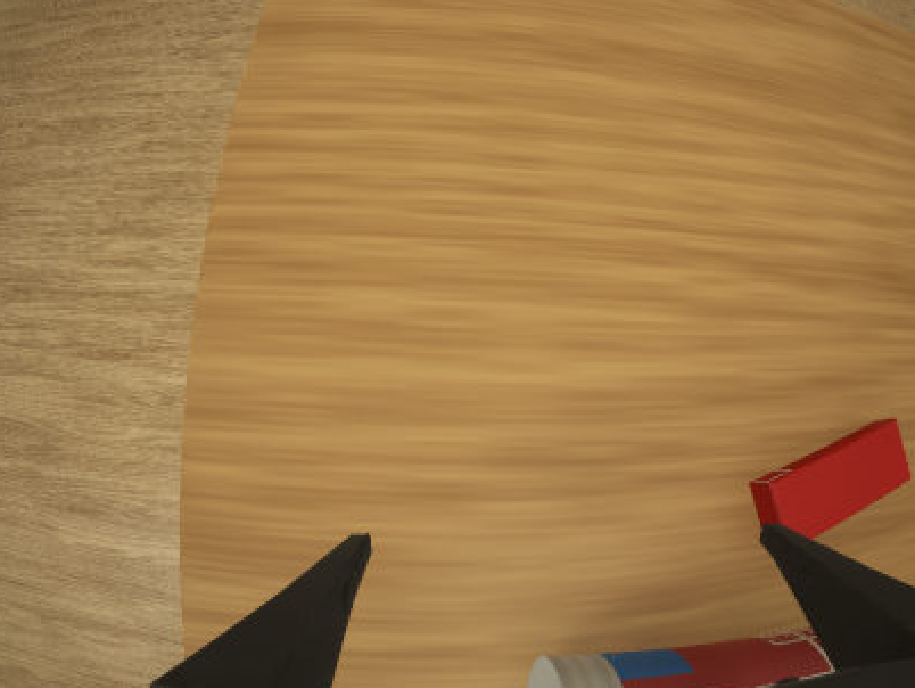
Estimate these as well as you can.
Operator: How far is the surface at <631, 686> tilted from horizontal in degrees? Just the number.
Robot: 62
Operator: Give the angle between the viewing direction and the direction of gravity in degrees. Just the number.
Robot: 13
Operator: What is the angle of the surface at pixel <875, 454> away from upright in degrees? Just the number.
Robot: 90
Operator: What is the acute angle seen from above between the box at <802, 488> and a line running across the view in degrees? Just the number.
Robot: 15
